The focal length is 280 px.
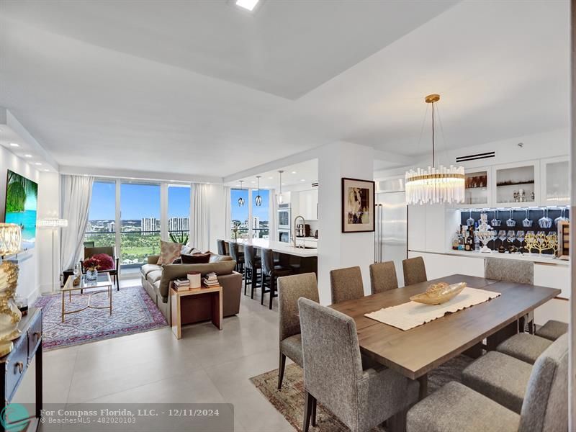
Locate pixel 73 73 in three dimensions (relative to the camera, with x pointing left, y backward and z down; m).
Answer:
(1.74, -2.24, -1.15)

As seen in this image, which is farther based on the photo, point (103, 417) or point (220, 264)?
point (220, 264)

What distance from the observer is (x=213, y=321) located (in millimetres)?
3951

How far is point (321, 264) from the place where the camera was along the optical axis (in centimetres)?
447

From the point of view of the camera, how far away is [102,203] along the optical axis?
6832mm

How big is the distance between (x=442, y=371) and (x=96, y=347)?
3.70m

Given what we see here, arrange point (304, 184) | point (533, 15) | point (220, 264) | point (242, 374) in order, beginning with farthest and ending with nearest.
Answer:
point (304, 184) → point (220, 264) → point (242, 374) → point (533, 15)

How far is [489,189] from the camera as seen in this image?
4.38 metres

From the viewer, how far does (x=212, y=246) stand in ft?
26.2

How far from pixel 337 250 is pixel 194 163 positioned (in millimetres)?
3643

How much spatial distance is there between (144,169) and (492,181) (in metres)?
7.00

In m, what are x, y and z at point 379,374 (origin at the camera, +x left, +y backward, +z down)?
(-0.51, -1.55, 0.89)

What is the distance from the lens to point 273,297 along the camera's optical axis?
4590mm

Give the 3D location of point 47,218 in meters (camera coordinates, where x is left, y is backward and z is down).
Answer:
(4.81, -5.55, 0.05)

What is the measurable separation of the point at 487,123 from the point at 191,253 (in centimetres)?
549

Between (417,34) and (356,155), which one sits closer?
(417,34)

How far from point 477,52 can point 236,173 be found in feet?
19.7

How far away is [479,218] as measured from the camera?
190 inches

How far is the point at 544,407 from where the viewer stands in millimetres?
1141

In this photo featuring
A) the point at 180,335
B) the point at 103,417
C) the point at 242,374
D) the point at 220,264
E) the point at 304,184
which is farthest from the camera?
the point at 304,184

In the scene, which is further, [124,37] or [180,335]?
[180,335]

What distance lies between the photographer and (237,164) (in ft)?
20.0

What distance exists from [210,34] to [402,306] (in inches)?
94.0
